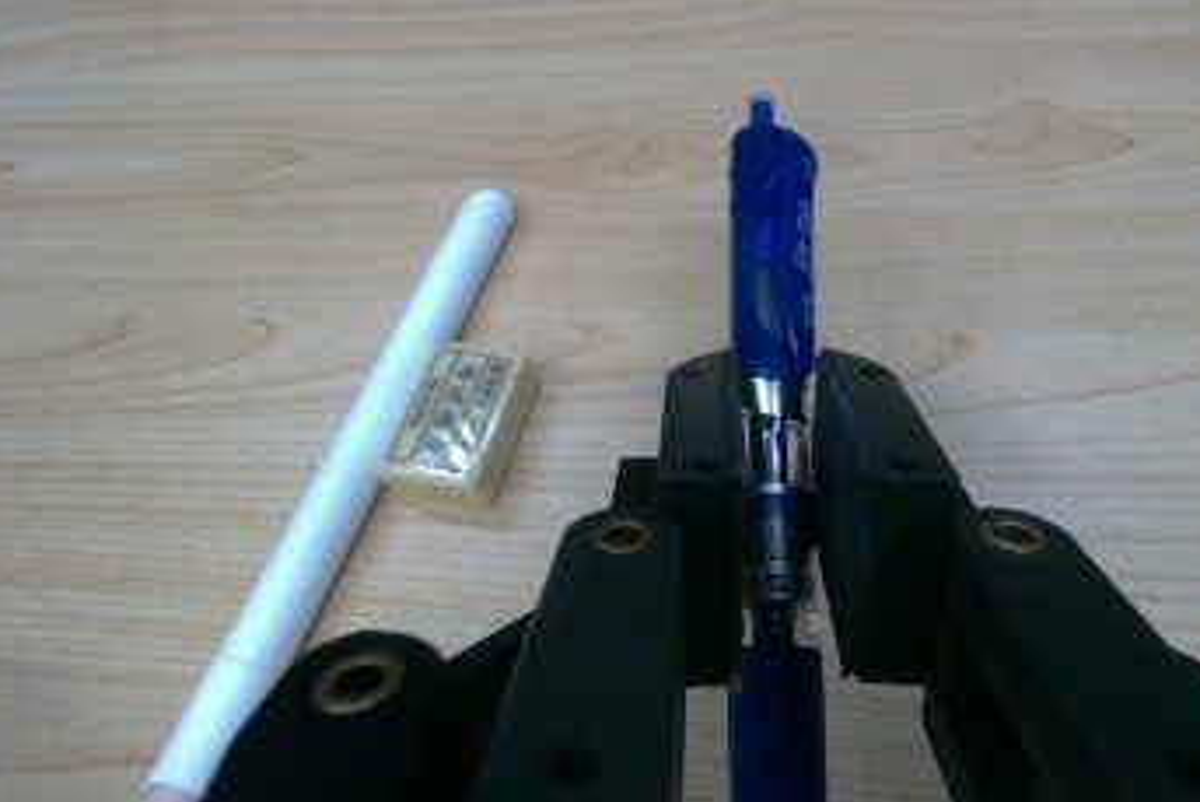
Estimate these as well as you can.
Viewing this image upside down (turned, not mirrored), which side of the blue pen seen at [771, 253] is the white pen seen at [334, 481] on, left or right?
Right.
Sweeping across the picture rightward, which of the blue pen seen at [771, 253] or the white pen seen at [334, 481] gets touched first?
The white pen.
